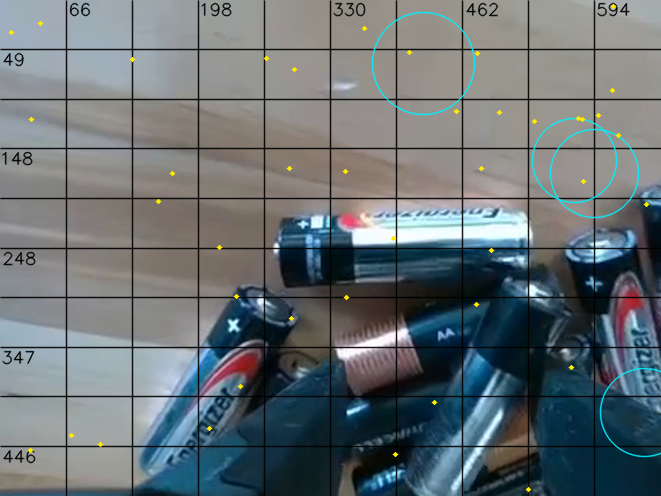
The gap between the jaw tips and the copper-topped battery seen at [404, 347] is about 1 cm.
